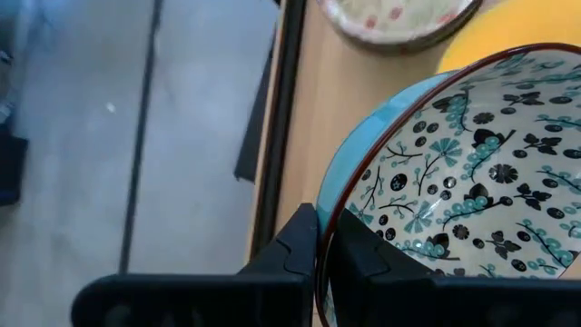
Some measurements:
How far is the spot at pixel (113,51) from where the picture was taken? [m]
about 1.794m

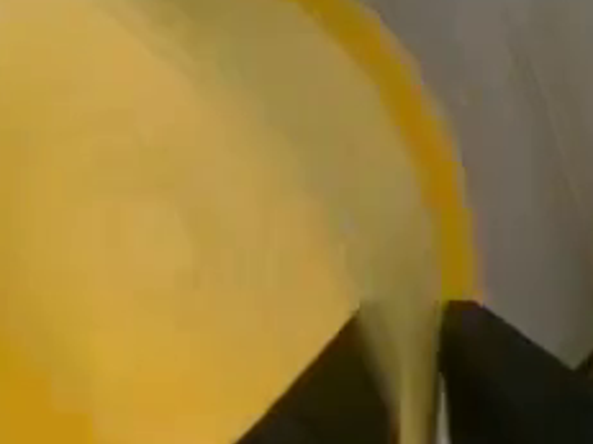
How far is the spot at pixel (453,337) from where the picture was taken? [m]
about 0.097m

